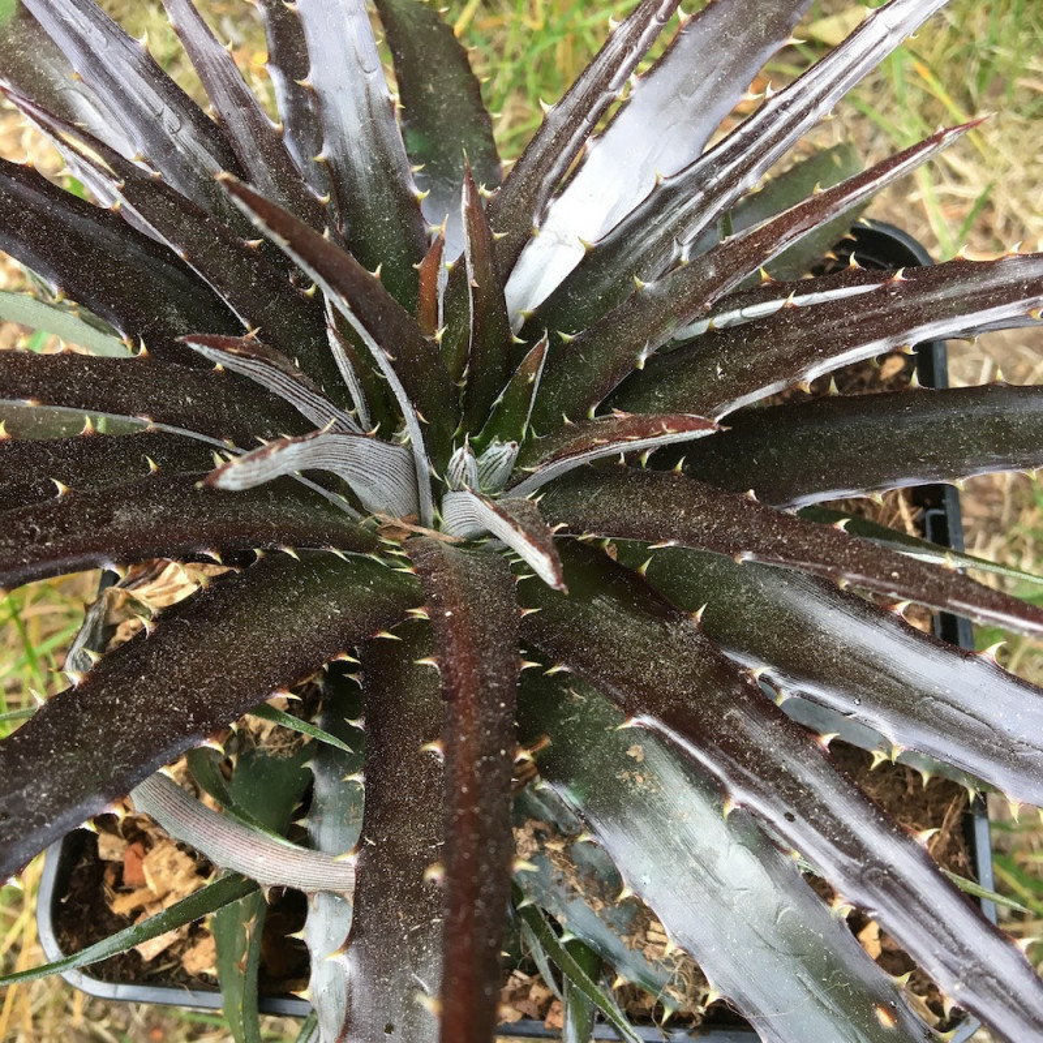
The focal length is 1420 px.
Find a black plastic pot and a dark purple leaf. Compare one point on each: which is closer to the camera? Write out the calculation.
Black plastic pot: at (949, 626), depth ≈ 27.5 cm
Dark purple leaf: at (698, 292), depth ≈ 20.0 cm
Comparison: 20.0 < 27.5
Closer to the camera: dark purple leaf
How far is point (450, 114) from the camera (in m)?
0.253
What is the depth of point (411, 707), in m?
0.198
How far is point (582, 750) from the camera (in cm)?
21.0
